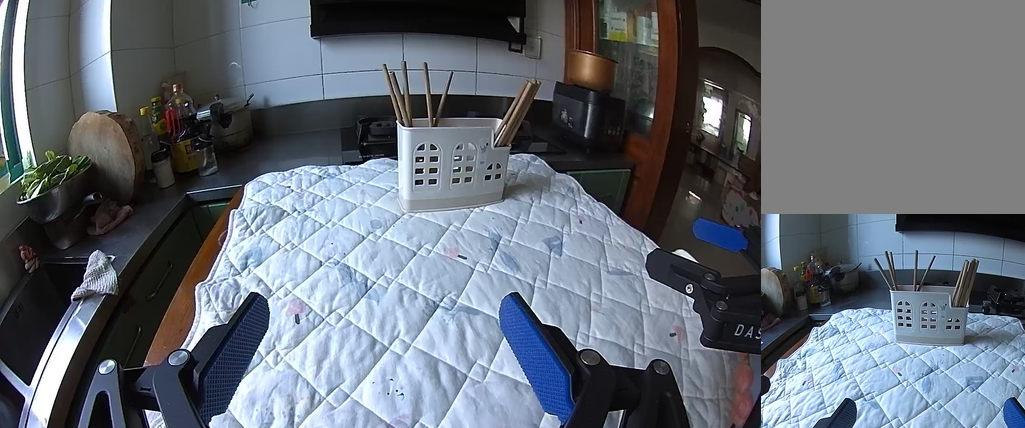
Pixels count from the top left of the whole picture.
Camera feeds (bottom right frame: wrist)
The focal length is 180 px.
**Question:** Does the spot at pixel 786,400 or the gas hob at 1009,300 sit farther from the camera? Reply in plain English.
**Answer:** The gas hob at 1009,300 is further away.

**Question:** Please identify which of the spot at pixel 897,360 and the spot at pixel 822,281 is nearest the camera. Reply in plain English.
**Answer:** Looks like the spot at pixel 897,360.

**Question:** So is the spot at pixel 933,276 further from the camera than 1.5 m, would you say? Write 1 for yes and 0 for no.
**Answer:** 0

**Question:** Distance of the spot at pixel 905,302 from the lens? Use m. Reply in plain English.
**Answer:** The camera is 0.444 m from the spot at pixel 905,302.

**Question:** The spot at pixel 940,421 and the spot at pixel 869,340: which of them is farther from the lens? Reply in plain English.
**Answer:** The spot at pixel 869,340 is farther.

